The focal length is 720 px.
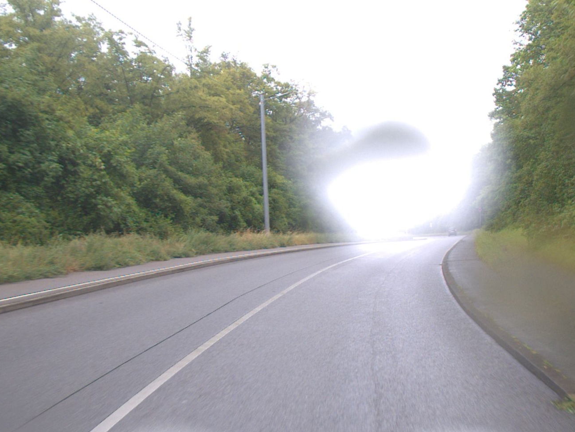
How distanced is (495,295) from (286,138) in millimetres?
65860

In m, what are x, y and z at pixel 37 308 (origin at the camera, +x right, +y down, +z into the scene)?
(-4.19, 1.48, 12.20)

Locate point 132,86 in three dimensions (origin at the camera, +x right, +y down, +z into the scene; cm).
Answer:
(-1057, -837, 4925)

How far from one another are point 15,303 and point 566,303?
360 inches

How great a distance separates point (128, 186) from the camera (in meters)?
27.6

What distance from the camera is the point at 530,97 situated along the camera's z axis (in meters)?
26.0

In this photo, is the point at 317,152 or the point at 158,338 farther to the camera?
the point at 317,152

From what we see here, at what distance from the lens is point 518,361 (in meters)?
7.92

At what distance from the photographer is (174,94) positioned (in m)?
45.6

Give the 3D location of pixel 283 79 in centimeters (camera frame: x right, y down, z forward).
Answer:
(-48, -1432, 7928)

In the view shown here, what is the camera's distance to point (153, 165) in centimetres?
3282

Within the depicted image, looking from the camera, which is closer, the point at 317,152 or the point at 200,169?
the point at 200,169

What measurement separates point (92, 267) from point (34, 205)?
4.81 m

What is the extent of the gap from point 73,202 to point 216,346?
20.0 m

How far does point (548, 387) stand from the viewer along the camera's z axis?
6587 millimetres

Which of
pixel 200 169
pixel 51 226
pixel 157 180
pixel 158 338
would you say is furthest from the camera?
pixel 200 169

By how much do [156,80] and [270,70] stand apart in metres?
27.3

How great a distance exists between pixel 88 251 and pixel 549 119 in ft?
59.1

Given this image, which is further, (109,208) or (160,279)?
(109,208)

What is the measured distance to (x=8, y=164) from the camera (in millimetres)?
24870

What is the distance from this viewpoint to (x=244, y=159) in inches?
2160

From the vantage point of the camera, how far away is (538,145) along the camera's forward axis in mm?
28649

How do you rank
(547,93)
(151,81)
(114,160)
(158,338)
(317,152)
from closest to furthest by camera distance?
(158,338) → (547,93) → (114,160) → (151,81) → (317,152)
